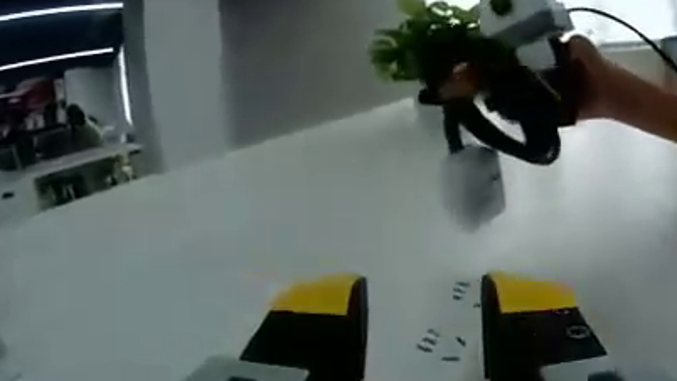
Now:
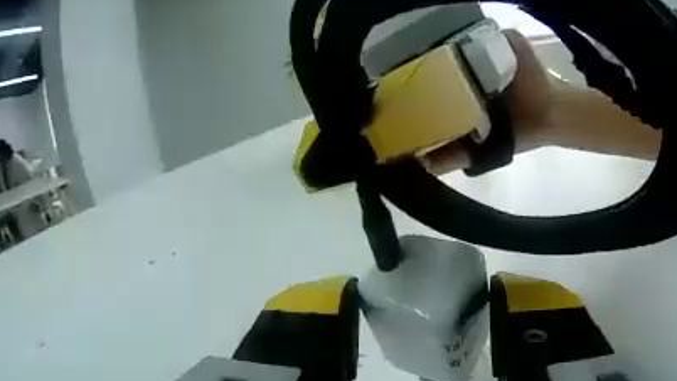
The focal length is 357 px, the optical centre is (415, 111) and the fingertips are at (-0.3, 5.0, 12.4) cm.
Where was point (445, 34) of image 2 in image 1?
[519, 39]
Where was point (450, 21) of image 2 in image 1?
[523, 26]
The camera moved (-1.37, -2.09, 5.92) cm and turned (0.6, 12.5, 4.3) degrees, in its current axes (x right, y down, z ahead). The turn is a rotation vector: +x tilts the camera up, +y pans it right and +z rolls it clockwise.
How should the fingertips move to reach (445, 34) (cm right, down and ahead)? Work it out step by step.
In image 1: (519, 39)
Lens distortion: too large to triangulate
Depth ≈ 19.3 cm
Right of the camera = (x - centre x) × depth / focal length = (445 - 415) × 19.3 / 357 = 1.6 cm
Down from the camera = (y - centre y) × depth / focal length = (34 - 111) × 19.3 / 357 = -4.2 cm
From the fingertips = (right, down, depth) - fingertips = (1.6, -4.2, 19.3) - (-0.3, 5.0, 12.4) = (1.9, -9.2, 6.9) cm
Between the fingers? no
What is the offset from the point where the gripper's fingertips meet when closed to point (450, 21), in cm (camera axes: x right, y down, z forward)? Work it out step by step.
In image 1: (523, 26)
Lens distortion: too large to triangulate
Depth ≈ 19.2 cm
Right of the camera ≈ 1.9 cm
Down from the camera ≈ -5.0 cm
From the fingertips = (right, down, depth) - fingertips = (1.9, -5.0, 19.2) - (-0.3, 5.0, 12.4) = (2.2, -10.0, 6.8) cm
Between the fingers? no
